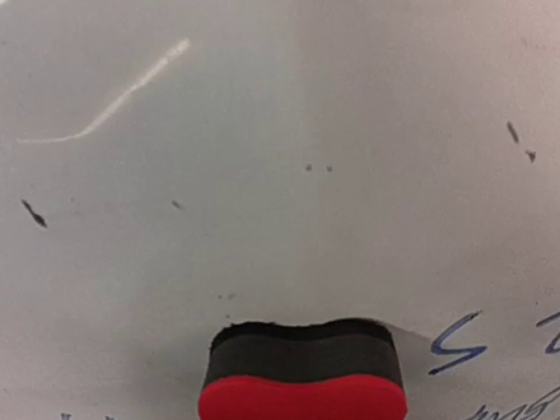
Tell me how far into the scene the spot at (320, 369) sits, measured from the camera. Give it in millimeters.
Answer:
72 mm
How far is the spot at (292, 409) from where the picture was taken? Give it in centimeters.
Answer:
7.0 cm
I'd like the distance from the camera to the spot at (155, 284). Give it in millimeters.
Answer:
76 mm
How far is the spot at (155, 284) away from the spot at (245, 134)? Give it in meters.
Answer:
0.034 m
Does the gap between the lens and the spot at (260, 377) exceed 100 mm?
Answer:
No
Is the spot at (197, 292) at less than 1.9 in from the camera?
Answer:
No
